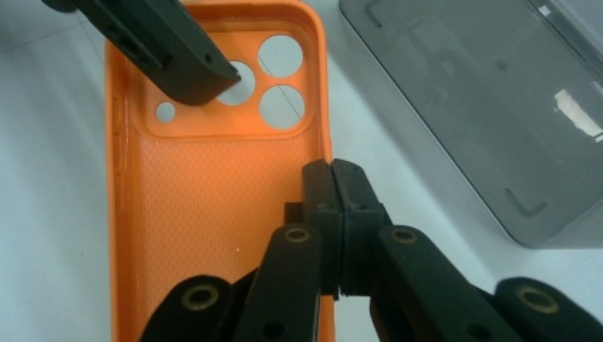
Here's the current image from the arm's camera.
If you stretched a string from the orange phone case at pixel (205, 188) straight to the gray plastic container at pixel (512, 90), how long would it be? 23.0 centimetres
